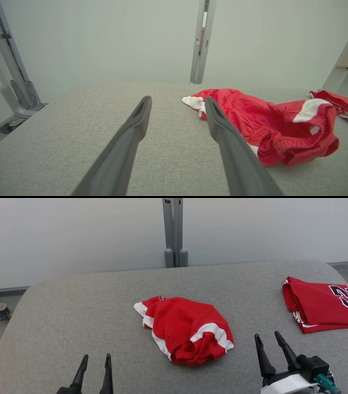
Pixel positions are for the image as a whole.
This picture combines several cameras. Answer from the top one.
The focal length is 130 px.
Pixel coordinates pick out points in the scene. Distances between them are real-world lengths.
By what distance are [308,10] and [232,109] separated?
34.87 inches

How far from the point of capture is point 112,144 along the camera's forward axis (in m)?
0.066

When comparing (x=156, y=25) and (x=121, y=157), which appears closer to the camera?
(x=121, y=157)

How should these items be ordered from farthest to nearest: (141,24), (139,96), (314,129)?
(141,24)
(139,96)
(314,129)

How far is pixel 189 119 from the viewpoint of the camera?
1.022ft

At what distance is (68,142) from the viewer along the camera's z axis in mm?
243

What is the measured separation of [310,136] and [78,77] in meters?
1.000

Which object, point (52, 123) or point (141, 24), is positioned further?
point (141, 24)

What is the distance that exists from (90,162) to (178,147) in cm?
15.1

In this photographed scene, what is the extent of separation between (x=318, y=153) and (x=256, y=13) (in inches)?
29.72

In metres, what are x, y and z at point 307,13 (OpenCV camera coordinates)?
(0.739, -0.443, 0.690)

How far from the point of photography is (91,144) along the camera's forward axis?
0.240 metres

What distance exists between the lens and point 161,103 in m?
0.369

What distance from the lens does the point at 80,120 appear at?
295 mm

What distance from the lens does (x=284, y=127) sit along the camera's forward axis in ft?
0.753

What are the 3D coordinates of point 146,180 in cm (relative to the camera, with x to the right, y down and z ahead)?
(-4.0, 13.1, 19.5)

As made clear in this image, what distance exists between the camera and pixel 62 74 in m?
0.779
